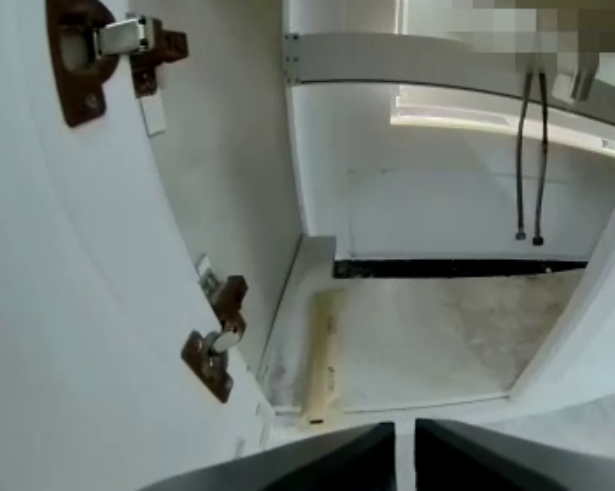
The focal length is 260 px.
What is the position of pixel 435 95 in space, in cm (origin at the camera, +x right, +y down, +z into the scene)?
(21.3, -28.8, 42.9)

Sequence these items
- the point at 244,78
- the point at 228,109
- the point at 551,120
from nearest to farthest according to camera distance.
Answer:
1. the point at 228,109
2. the point at 244,78
3. the point at 551,120

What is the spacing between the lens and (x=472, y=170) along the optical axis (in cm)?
49.3

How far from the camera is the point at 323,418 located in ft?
0.788

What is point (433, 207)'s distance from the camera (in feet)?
1.826

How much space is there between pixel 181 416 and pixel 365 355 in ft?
0.690

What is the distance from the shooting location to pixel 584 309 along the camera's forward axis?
0.377 ft

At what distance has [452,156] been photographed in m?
0.490

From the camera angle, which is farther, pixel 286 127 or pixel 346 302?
pixel 286 127

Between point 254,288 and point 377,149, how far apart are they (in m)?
0.372

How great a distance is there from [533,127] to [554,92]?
0.083 meters

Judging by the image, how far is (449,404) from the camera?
214mm

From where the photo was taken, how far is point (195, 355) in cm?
15.9

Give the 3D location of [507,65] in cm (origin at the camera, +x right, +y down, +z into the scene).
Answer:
(31.8, -34.6, 34.9)

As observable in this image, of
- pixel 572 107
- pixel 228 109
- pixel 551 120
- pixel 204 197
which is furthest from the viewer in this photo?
pixel 551 120

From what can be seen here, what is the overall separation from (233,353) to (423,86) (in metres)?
0.497

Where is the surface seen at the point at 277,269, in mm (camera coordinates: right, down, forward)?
(-44, 34, 401)

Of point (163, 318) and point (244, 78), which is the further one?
point (244, 78)

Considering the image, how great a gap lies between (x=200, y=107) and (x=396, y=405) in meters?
0.313

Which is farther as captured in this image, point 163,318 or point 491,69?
point 491,69

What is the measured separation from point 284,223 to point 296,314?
0.151m

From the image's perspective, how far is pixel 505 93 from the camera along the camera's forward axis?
0.373 meters

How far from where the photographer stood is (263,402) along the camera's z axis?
237mm
